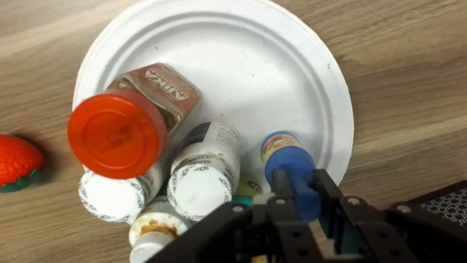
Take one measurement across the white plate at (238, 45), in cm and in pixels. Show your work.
True size ~ 19.3 cm
Edges: (105, 28), (353, 128)
Size in pixels = sqrt((353 - 105)**2 + (128 - 28)**2) = 267 px
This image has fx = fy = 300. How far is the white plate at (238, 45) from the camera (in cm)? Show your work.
Depth = focal length * true size / size in pixels = 300 * 19.3 / 267 = 21.7 cm
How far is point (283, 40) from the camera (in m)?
0.208
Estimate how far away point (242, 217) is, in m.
0.115
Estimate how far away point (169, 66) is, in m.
0.228
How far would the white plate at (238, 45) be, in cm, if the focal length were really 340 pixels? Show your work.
Depth = focal length * true size / size in pixels = 340 * 19.3 / 267 = 24.6 cm
